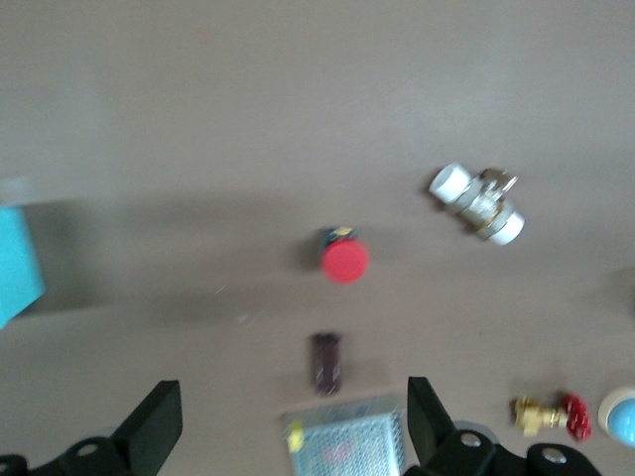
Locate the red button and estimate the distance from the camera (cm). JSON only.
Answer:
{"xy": [344, 260], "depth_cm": 32.9}

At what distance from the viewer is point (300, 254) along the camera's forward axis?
402 mm

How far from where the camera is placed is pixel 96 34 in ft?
1.126

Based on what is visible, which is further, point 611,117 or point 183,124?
point 611,117

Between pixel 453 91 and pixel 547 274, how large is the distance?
0.229m

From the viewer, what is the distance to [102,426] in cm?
42.1

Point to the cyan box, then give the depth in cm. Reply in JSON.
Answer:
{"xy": [15, 262], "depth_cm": 34.8}

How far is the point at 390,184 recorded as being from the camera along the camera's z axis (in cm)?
39.6

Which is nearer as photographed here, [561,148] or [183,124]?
[183,124]

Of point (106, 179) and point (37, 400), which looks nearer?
point (106, 179)

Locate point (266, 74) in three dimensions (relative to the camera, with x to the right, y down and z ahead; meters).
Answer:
(-0.051, -0.159, 0.363)

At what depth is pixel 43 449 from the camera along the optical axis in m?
0.420

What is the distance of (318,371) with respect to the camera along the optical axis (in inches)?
16.36

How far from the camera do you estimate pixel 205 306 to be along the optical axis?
15.91 inches

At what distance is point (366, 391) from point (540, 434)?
23.4 centimetres

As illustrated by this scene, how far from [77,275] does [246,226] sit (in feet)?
0.581

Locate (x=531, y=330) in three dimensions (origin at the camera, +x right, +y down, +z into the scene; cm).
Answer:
(24.6, 10.3, 44.5)

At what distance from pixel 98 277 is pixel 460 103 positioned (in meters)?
0.406

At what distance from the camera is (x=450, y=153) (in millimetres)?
394
